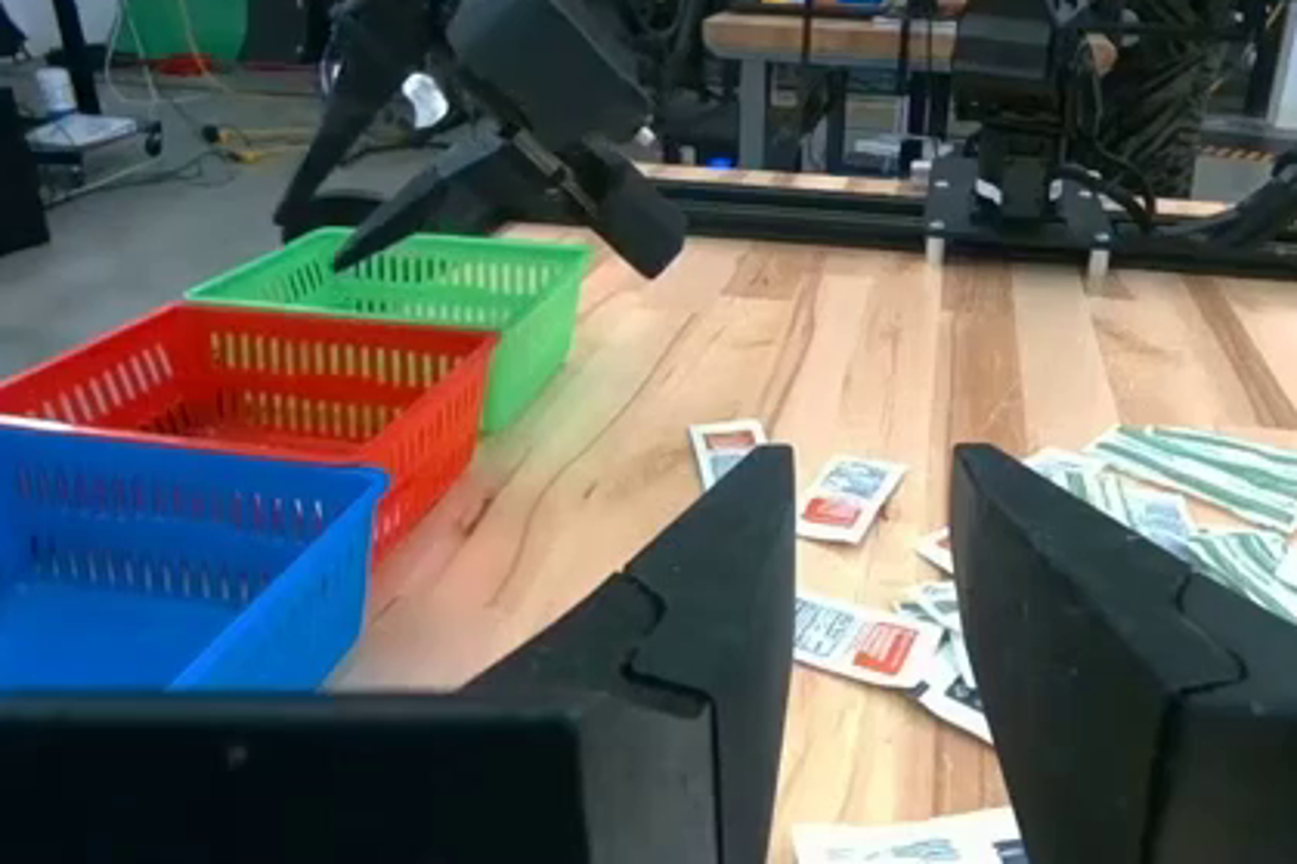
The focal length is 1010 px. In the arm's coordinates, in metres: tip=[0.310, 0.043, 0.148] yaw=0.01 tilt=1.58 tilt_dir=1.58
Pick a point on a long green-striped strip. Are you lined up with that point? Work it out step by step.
Long green-striped strip: at (1162, 469)
Spot straight below the gripper: below the picture
Gap right in the picture ~ 0.147 m
Gap up in the picture ~ 0.289 m
Picture right, in the arm's axes = (cos(yaw), sin(yaw)) = (cos(0.01), sin(0.01)) = (1.000, 0.010)
Picture up, in the arm's axes = (-sin(yaw), cos(yaw)) = (-0.010, 1.000)
Move = gap right * picture right + gap up * picture up = 0.147 * (1.000, 0.010) + 0.289 * (-0.010, 1.000) = (0.144, 0.290) m
New position = tip + move = (0.310, 0.043) + (0.144, 0.290) = (0.454, 0.333) m
Length of the move = sqrt(0.144**2 + 0.290**2) = 0.324 m
Lined up (within 0.02 m)? 0.324 >= 0.02, so no
